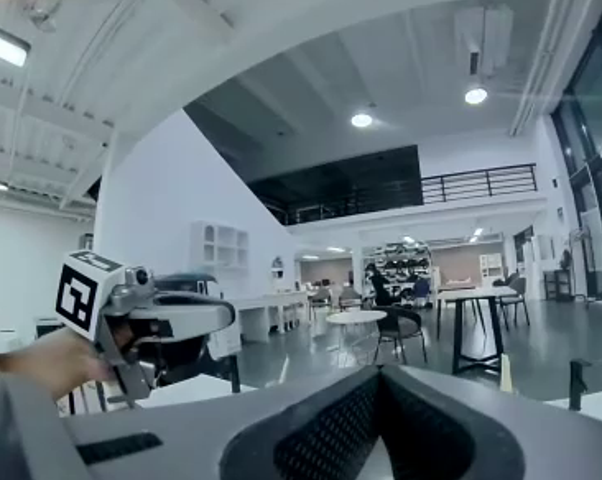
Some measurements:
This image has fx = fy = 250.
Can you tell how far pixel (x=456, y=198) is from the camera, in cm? 585.9 centimeters from the camera.
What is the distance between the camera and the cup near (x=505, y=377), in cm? 54.7 centimeters, roughly.
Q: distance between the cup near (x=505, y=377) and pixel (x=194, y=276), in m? That's roughly 2.524 meters.
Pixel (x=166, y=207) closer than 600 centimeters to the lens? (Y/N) Y
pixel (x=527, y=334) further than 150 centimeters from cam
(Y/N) Y
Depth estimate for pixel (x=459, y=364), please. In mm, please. Somewhere near 1958 millimeters.
